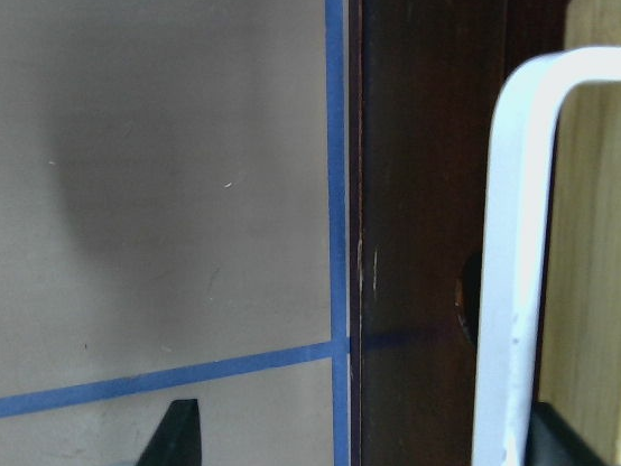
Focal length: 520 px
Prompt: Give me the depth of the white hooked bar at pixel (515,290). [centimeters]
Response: About 12.5 cm.

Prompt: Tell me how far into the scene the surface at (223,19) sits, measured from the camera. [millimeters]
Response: The camera is 248 mm from the surface at (223,19).

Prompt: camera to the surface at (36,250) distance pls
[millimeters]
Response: The surface at (36,250) sits about 234 mm away.

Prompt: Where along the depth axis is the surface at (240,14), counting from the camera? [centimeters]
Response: Around 25.0 cm.

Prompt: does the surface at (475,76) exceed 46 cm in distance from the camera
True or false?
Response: false

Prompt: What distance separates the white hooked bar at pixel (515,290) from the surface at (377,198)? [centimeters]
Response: I get 14.0 cm.

